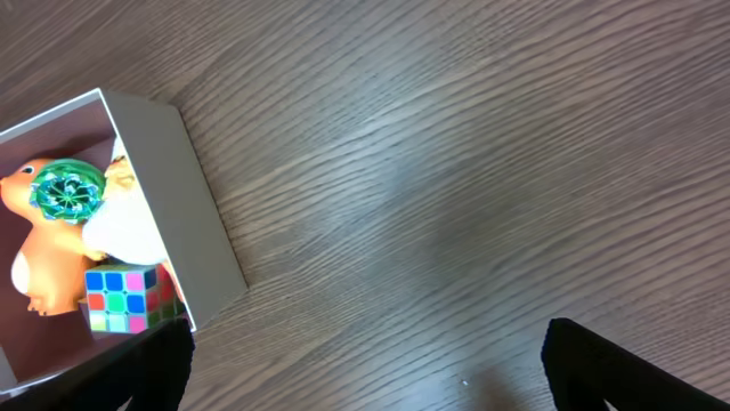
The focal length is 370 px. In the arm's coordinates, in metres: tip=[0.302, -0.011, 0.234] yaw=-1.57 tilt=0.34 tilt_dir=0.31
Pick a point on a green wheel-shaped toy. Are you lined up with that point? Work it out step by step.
Green wheel-shaped toy: pixel (70, 183)
Going straight down, the gripper lands at: (392, 213)
Gap right in the picture ≈ -0.265 m
Gap up in the picture ≈ 0.030 m
Picture right, in the arm's axes = (cos(yaw), sin(yaw)) = (cos(-1.57), sin(-1.57)) = (0.001, -1.000)
Picture up, in the arm's axes = (-sin(yaw), cos(yaw)) = (1.000, 0.001)
Move = gap right · picture right + gap up · picture up = -0.265 · (0.001, -1.000) + 0.030 · (1.000, 0.001) = (0.030, 0.265) m
Target = tip + move = (0.302, -0.011) + (0.030, 0.265) = (0.332, 0.254) m
Length of the move = √(0.030² + 0.265²) = 0.267 m
Lined up (within 0.02 m)? 0.267 ≥ 0.02, so no
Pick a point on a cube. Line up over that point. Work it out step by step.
Cube: pixel (132, 300)
Going straight down, the gripper lands at: (392, 213)
Gap right in the picture ≈ -0.221 m
Gap up in the picture ≈ -0.072 m
Picture right, in the arm's axes = (cos(yaw), sin(yaw)) = (cos(-1.57), sin(-1.57)) = (0.001, -1.000)
Picture up, in the arm's axes = (-sin(yaw), cos(yaw)) = (1.000, 0.001)
Move = gap right · picture right + gap up · picture up = -0.221 · (0.001, -1.000) + (-0.072) · (1.000, 0.001) = (-0.072, 0.221) m
Target = tip + move = (0.302, -0.011) + (-0.072, 0.221) = (0.230, 0.210) m
Length of the move = √((-0.072)² + 0.221²) = 0.232 m
Already lined up (within 0.02 m)? 0.232 ≥ 0.02, so no
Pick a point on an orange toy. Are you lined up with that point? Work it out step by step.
Orange toy: pixel (54, 258)
Going straight down, the gripper lands at: (392, 213)
Gap right in the picture ≈ -0.289 m
Gap up in the picture ≈ -0.036 m
Picture right, in the arm's axes = (cos(yaw), sin(yaw)) = (cos(-1.57), sin(-1.57)) = (0.001, -1.000)
Picture up, in the arm's axes = (-sin(yaw), cos(yaw)) = (1.000, 0.001)
Move = gap right · picture right + gap up · picture up = -0.289 · (0.001, -1.000) + (-0.036) · (1.000, 0.001) = (-0.036, 0.289) m
Target = tip + move = (0.302, -0.011) + (-0.036, 0.289) = (0.266, 0.278) m
Length of the move = √((-0.036)² + 0.289²) = 0.291 m
Lined up (within 0.02 m)? 0.291 ≥ 0.02, so no
